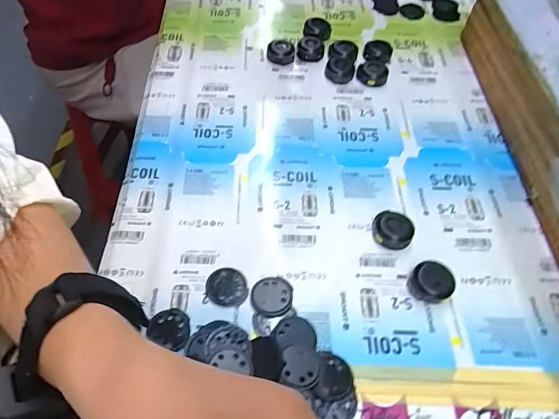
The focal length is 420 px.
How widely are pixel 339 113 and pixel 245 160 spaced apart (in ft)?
0.362

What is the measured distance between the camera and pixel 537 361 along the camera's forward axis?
29.1 cm

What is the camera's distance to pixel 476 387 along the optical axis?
27.7 centimetres

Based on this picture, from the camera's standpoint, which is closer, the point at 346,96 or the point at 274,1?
the point at 346,96

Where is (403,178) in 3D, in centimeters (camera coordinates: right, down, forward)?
(10.6, -2.6, 36.9)

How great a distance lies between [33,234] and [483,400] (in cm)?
30.4

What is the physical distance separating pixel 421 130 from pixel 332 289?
194 millimetres

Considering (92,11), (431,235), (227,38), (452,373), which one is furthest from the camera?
(92,11)

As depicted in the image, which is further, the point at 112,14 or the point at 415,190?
the point at 112,14

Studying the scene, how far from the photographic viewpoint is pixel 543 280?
1.063ft

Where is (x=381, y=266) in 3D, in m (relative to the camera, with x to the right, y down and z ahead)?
(0.076, 0.043, 0.322)

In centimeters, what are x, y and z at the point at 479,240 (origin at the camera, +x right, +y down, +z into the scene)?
(15.6, 2.5, 34.2)

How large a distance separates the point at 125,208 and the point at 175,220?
4.3 cm

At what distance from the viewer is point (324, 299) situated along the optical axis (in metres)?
0.303

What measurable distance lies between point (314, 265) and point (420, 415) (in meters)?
0.117

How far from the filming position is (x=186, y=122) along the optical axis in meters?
0.394

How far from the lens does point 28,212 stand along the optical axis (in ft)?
0.834

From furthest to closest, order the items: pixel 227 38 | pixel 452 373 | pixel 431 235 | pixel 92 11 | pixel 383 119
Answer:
pixel 92 11, pixel 227 38, pixel 383 119, pixel 431 235, pixel 452 373

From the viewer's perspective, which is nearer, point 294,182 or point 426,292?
point 426,292

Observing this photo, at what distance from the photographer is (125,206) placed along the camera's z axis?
13.29 inches

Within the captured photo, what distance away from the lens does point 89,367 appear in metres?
0.148

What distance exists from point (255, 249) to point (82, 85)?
57.7 cm

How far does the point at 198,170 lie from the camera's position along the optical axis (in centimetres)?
36.4
